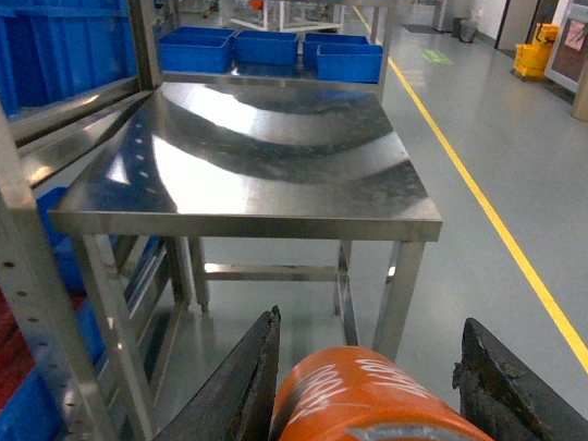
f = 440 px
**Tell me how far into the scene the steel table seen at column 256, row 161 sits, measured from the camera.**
76.7 cm

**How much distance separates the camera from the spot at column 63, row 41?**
81.4 cm

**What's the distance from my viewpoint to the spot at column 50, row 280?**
61.1 cm

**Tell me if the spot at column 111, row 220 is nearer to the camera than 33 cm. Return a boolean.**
False

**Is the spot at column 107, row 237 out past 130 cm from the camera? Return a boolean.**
False

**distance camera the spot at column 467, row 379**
8.9 cm

